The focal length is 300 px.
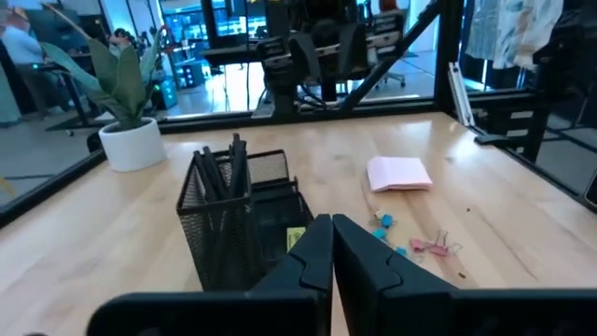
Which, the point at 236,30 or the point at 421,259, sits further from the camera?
the point at 236,30

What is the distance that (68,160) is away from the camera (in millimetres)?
3308

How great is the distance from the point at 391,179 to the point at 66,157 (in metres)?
4.064

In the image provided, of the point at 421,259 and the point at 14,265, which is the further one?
the point at 14,265

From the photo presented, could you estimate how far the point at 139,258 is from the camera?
1.069 feet

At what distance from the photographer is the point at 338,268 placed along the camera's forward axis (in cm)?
8.9

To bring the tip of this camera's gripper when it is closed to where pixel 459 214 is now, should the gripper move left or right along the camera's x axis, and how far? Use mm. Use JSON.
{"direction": "right", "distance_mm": 170}

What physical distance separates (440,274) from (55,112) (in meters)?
5.649

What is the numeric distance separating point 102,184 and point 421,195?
19.91 inches

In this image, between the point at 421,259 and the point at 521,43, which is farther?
the point at 521,43

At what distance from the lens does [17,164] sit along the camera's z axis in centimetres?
329.3

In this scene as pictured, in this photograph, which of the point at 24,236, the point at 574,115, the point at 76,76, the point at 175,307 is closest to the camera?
the point at 175,307

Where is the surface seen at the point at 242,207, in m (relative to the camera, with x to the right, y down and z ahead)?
(-0.042, 0.027, 0.221)

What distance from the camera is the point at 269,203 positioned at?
1.299 feet

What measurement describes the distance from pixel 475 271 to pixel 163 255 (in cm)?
30.9

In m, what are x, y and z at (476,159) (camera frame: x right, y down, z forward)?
(0.270, -0.018, 0.462)

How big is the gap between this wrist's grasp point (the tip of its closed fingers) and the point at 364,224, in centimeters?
24.2

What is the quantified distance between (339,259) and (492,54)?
4.205 metres

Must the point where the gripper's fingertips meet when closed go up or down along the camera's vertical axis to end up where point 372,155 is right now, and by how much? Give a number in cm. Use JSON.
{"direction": "up", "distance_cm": 4.6}

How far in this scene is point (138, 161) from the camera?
0.544 meters

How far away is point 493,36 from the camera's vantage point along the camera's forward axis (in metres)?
3.367

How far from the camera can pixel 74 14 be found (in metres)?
3.924

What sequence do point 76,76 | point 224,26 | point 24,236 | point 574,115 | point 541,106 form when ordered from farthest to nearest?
1. point 574,115
2. point 224,26
3. point 541,106
4. point 76,76
5. point 24,236

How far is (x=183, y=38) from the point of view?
166.10 inches

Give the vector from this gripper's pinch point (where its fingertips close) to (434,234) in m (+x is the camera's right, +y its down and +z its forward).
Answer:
(0.129, 0.047, 0.204)

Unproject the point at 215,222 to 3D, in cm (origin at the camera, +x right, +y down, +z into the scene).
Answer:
(-6.4, 3.8, 22.4)

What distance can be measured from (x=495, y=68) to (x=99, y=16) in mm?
5059
